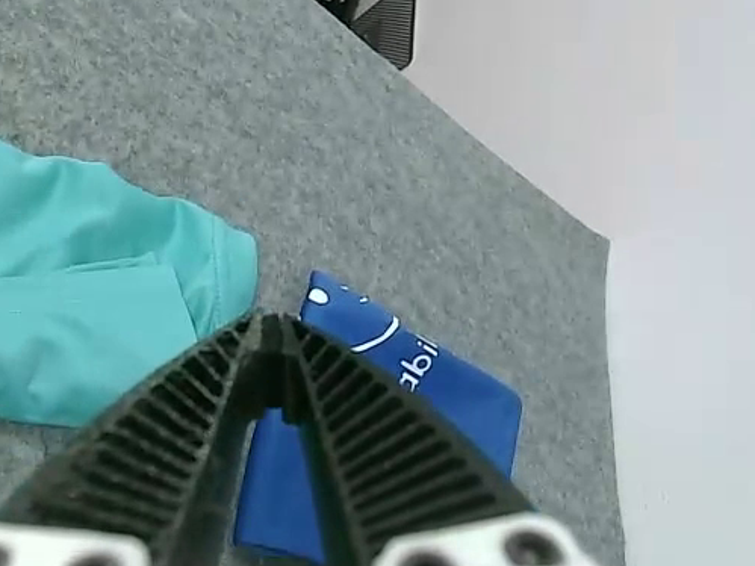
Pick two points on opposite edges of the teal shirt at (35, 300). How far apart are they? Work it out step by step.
Real span ≈ 12.9 cm
Edges: (18, 421), (57, 156)
Span in pixels = √((57 − 18)² + (421 − 156)²) = 268 px
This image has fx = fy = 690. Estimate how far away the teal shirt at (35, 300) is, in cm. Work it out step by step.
Depth = focal length × real span / span in pixels = 690 × 12.9 / 268 = 33.2 cm
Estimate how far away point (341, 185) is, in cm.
48.8
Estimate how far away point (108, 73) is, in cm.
39.6
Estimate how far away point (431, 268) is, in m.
0.525
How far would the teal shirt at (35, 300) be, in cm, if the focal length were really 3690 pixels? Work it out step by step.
Depth = focal length × real span / span in pixels = 3690 × 12.9 / 268 = 177.6 cm
